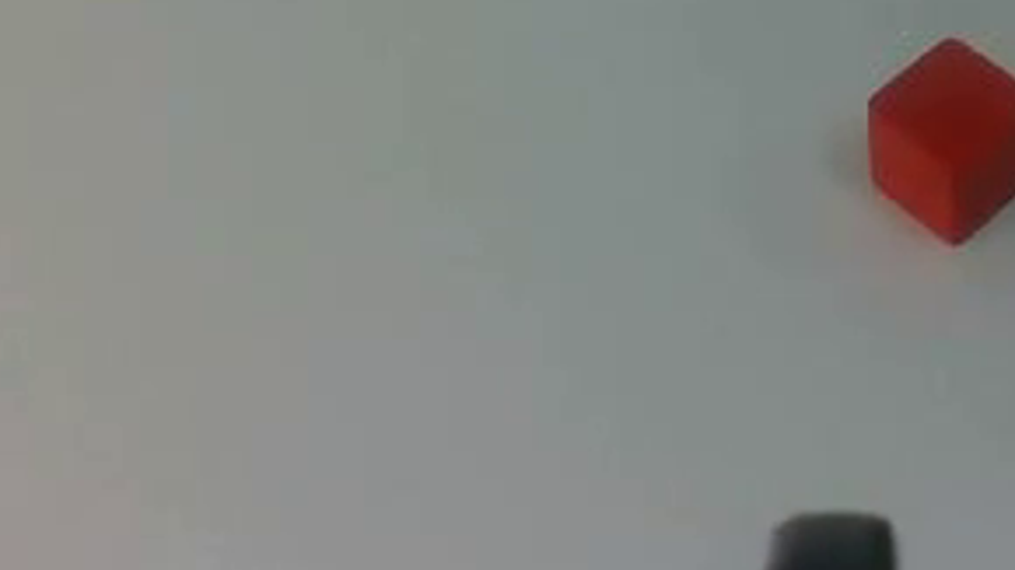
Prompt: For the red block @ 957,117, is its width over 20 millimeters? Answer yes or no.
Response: Yes

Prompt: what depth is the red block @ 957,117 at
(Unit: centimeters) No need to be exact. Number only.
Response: 47

